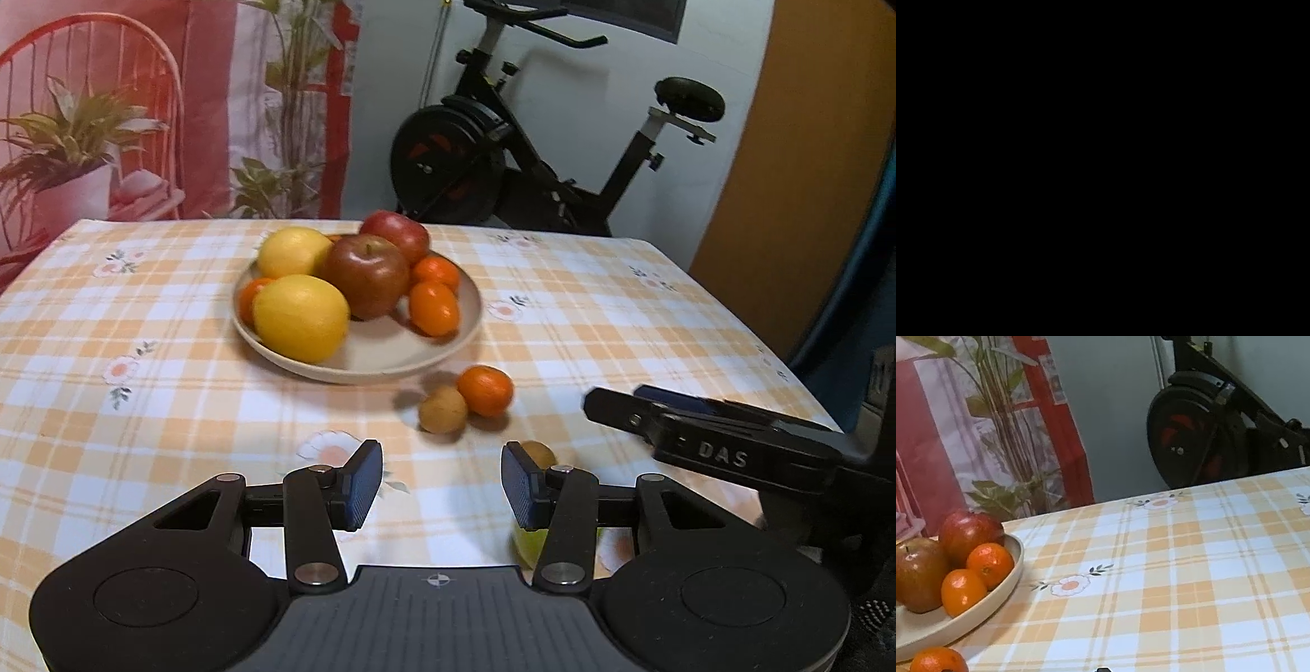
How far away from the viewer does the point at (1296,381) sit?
1186 mm.
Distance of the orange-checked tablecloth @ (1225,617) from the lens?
218 mm.
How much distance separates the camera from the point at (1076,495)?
1099 mm.
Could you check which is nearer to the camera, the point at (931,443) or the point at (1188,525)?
The point at (1188,525).
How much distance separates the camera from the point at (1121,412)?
1557 mm.
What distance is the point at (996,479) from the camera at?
926 mm.
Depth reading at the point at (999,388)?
918 mm.
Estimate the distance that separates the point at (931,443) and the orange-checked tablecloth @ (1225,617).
767 mm.
